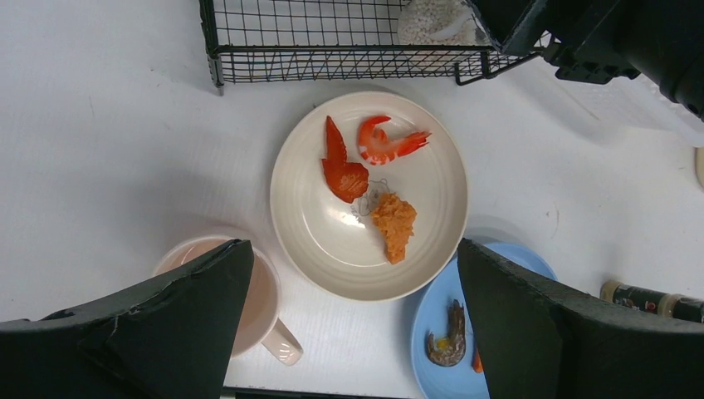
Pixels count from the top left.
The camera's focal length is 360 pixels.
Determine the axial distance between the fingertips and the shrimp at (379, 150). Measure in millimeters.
About 183 mm.

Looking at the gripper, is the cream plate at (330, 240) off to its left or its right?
Left.

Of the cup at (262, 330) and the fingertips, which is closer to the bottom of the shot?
The cup at (262, 330).

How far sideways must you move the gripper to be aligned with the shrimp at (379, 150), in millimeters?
Right: 23 mm.

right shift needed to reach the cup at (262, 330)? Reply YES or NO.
NO.

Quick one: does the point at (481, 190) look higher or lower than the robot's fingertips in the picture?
Higher.

